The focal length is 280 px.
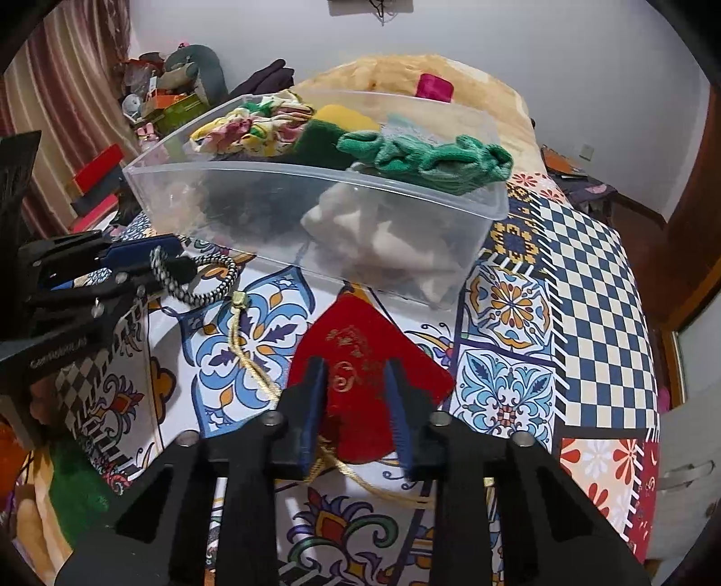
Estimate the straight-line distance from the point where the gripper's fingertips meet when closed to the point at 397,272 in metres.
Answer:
0.056

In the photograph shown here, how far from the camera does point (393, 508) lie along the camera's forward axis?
0.094 metres

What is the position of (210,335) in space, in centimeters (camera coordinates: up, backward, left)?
(-2.2, -15.0, 8.4)

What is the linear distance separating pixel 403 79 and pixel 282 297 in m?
0.646

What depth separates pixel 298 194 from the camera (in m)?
0.120

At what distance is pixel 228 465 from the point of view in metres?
0.060

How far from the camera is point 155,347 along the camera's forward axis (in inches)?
5.72

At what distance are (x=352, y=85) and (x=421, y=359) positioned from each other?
0.690 meters

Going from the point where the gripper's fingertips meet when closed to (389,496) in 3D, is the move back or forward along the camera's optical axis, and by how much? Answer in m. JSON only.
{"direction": "back", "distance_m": 0.032}

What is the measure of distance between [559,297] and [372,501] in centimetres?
17.2

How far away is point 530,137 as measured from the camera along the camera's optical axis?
1.576 feet

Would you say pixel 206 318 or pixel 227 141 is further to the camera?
pixel 206 318

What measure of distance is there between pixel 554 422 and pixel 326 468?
0.120m

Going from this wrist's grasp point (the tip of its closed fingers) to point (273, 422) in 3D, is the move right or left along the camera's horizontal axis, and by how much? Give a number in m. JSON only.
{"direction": "left", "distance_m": 0.024}

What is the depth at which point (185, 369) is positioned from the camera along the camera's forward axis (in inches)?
5.38

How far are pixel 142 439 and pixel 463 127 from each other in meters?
0.325

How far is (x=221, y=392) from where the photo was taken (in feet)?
0.423

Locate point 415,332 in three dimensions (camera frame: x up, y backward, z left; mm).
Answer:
(-18, -145, -33)

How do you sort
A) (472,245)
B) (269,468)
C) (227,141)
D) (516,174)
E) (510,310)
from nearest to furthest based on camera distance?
(269,468), (472,245), (227,141), (510,310), (516,174)

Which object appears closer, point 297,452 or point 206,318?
point 297,452

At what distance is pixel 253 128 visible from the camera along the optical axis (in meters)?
0.131

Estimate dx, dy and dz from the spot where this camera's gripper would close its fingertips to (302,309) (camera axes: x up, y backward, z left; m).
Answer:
(0.031, -0.028, 0.029)

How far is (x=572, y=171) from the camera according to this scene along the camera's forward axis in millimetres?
887

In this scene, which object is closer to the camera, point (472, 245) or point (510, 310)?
point (472, 245)

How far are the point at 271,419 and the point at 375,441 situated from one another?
5.6cm

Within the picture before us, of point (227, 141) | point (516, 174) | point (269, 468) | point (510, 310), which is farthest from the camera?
point (516, 174)

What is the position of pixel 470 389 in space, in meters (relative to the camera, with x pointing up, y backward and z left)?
(-0.044, -0.124, -0.058)
